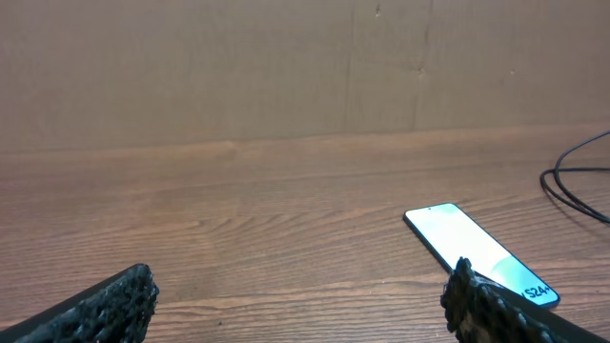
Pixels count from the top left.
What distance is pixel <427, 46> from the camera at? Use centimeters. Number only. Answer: 57.9
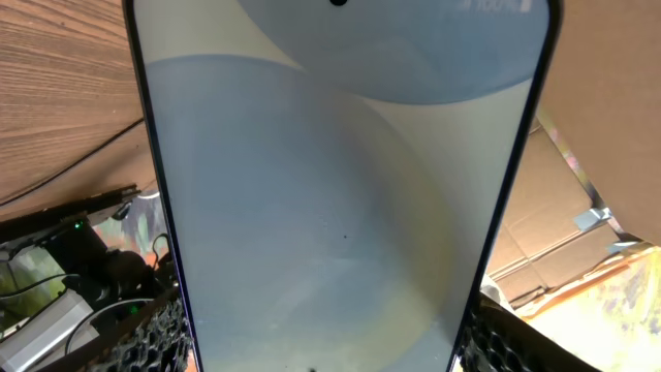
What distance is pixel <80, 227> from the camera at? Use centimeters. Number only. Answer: 49.7
